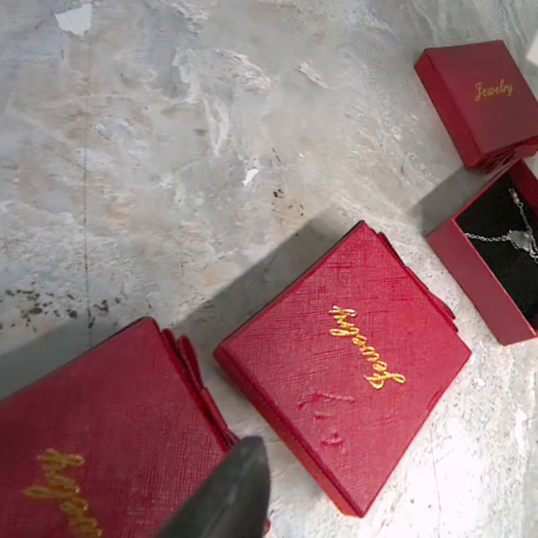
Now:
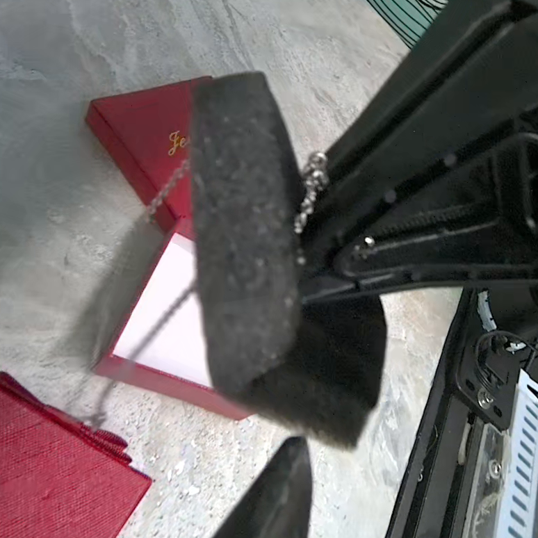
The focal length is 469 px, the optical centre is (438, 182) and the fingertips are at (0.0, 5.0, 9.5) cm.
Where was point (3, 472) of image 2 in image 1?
[386, 304]
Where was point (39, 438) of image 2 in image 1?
[405, 288]
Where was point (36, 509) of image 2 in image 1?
[404, 340]
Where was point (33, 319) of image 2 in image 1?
[382, 207]
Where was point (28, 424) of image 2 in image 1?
[399, 275]
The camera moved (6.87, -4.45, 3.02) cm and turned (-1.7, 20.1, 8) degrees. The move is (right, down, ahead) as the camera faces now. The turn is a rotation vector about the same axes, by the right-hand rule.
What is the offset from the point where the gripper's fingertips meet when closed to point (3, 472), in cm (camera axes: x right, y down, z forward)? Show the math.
In image 1: (386, 304)
Lens distortion: small
With the camera's turn undone = (386, 304) rotated by (1.7, -20.1, -8) degrees = (226, 320)
Shift in x = 226 - 3 = 223 px
Pixels from centre = 226 - 438 = -212 px
Depth = (focal length · move right - pixels from centre · move ahead) / shift = (469 · 6.87 - (-212) · 3.02) / 223 = (3222.03 - (-640.24)) / 223 = 3862.27 / 223 = 17.3 cm
Right of the camera ≈ -16.1 cm
Down from the camera ≈ 10.0 cm
Offset = (right, down, depth) - fingertips = (-16.1, 10.0, 17.3) - (0.0, 5.0, 9.5) = (-16.1, 5.0, 7.8) cm
Between the fingers? no
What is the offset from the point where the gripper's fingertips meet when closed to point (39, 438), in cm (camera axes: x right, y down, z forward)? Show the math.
In image 1: (405, 288)
Lens distortion: small
With the camera's turn undone = (405, 288) rotated by (1.7, -20.1, -8) degrees = (246, 298)
Shift in x = 246 - 39 = 207 px
Pixels from centre = 246 - 438 = -192 px
Depth = (focal length · move right - pixels from centre · move ahead) / shift = (469 · 6.87 - (-192) · 3.02) / 207 = (3222.03 - (-579.84)) / 207 = 3801.87 / 207 = 18.4 cm
Right of the camera ≈ -15.7 cm
Down from the camera ≈ 9.4 cm
Offset = (right, down, depth) - fingertips = (-15.7, 9.4, 18.4) - (0.0, 5.0, 9.5) = (-15.7, 4.4, 8.9) cm
Between the fingers? no
